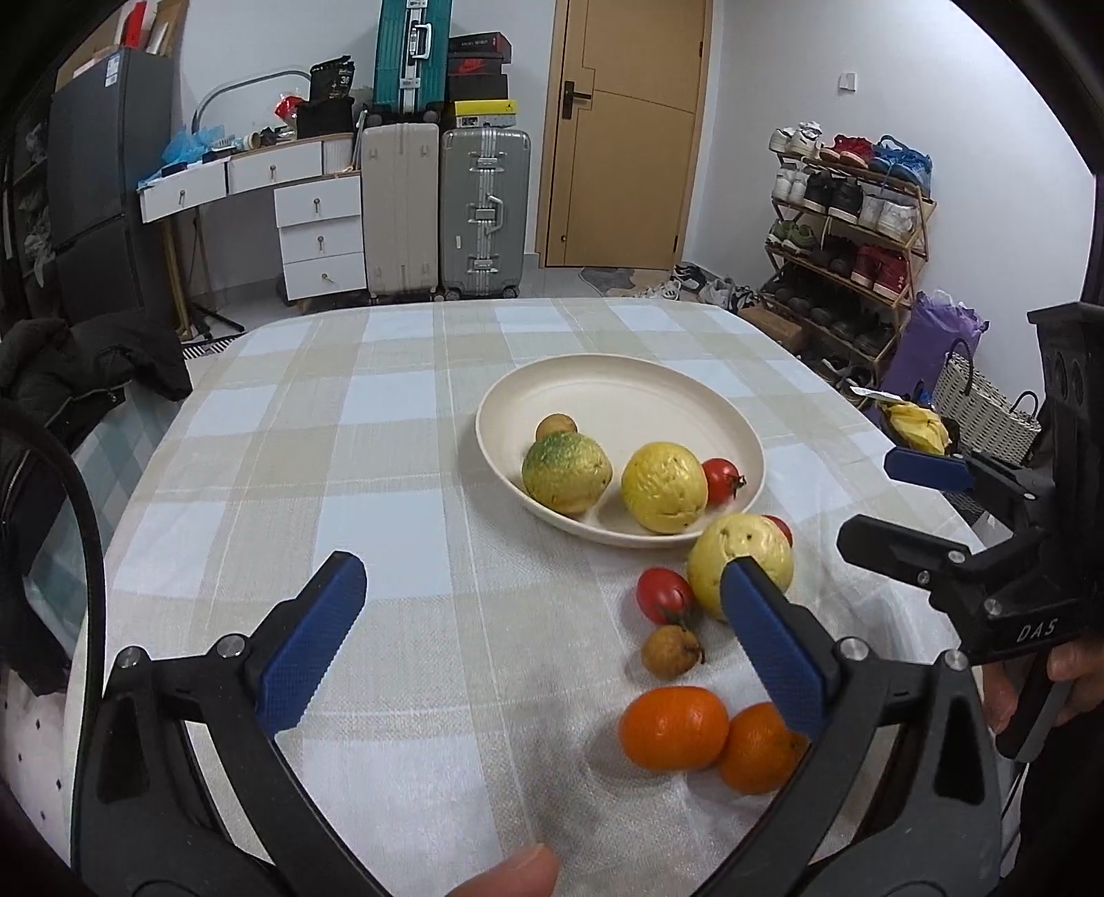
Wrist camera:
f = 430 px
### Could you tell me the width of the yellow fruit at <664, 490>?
approx. 2 inches

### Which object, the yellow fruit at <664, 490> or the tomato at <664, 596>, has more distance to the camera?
the yellow fruit

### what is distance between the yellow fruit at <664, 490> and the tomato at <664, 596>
approx. 2 inches

